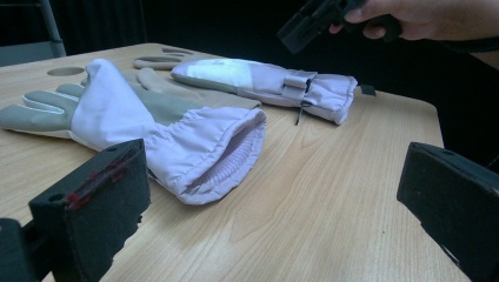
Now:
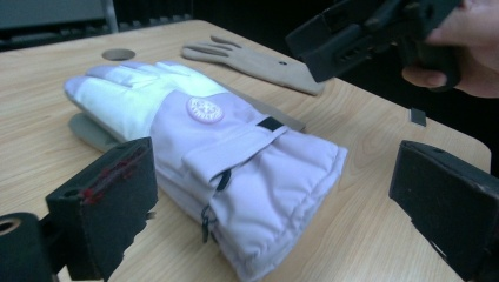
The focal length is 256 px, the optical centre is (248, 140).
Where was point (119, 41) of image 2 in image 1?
[66, 62]
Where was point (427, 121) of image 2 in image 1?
[377, 92]
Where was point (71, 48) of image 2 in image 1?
[11, 70]
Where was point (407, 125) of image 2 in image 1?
[359, 96]
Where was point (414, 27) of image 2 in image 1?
moved
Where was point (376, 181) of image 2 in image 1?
[337, 137]
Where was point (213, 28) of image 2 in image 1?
[166, 47]
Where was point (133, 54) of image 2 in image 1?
[82, 70]
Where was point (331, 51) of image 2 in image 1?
moved
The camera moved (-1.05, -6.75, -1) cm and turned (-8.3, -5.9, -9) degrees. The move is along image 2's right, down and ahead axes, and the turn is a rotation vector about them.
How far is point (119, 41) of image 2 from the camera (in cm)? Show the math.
In image 1: (66, 62)
Lens distortion: small
Without the rotation = (66, 62) rotated by (8.3, 5.9, 9) degrees = (110, 0)
Disparity in y = 0 - 41 = -41 px
Pixels from centre = 0 - 140 = -140 px
Depth = (focal length * move down - pixels from centre * move ahead) / disparity = (256 * (-6.75) - (-140) * (-1)) / (-41) = (-1728 - 140) / (-41) = -1868 / (-41) = 45.6 cm
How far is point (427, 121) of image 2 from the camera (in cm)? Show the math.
In image 1: (377, 92)
Lens distortion: small
Without the rotation = (377, 92) rotated by (8.3, 5.9, 9) degrees = (427, 73)
Disparity in y = 73 - 121 = -48 px
Pixels from centre = 73 - 140 = -67 px
Depth = (focal length * move down - pixels from centre * move ahead) / disparity = (256 * (-6.75) - (-67) * (-1)) / (-48) = (-1728 - 67) / (-48) = -1795 / (-48) = 37.4 cm
